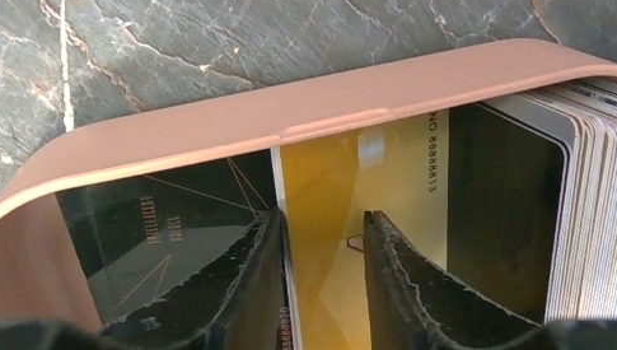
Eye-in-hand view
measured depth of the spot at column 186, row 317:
3.1 in
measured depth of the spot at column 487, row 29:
6.4 in
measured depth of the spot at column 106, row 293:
6.6 in
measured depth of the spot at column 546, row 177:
4.8 in
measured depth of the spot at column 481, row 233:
6.1 in
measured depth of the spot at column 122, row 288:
6.6 in
